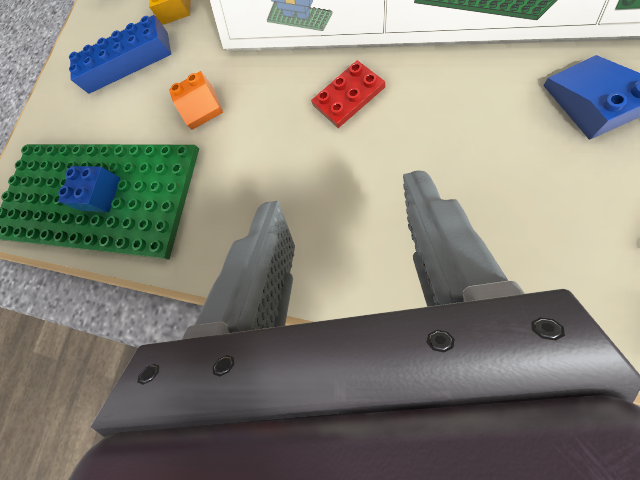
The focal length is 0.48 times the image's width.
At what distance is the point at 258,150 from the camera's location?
0.25 m

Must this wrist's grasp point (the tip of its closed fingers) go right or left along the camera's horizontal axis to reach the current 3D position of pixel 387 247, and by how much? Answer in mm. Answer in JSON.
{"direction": "right", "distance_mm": 32}

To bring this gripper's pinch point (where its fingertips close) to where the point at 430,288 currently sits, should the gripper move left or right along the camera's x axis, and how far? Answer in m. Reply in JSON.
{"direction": "right", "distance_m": 0.027}

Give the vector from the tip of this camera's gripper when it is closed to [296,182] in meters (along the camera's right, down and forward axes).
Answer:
(-0.029, -0.030, 0.084)

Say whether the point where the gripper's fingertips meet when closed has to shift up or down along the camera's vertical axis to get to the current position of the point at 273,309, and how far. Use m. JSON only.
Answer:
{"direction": "down", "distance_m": 0.039}

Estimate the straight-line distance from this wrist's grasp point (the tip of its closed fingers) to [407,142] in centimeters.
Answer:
10.4

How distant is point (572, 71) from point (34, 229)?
1.378 feet

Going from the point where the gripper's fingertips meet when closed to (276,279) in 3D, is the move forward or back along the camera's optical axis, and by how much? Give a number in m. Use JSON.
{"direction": "back", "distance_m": 0.027}

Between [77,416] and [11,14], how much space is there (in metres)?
1.39

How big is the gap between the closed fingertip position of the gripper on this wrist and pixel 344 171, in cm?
8.6

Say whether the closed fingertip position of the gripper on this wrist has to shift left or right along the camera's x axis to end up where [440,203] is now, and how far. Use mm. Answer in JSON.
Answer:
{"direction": "right", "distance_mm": 30}

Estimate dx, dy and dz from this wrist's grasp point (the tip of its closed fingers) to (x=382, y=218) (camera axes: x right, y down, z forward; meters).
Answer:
(0.030, -0.001, 0.061)

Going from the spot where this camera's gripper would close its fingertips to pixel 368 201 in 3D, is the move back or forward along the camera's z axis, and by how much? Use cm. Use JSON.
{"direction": "forward", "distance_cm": 6.7}

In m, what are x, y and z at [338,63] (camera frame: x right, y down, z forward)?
(0.015, -0.142, 0.258)

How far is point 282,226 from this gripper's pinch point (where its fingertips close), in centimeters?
3.0

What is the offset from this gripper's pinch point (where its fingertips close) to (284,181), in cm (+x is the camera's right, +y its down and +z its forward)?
(-3.8, -3.1, 8.7)

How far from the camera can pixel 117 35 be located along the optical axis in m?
0.30

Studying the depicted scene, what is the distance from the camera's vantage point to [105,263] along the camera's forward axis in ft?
0.85

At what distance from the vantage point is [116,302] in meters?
0.26

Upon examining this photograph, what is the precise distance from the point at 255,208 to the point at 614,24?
0.26 m
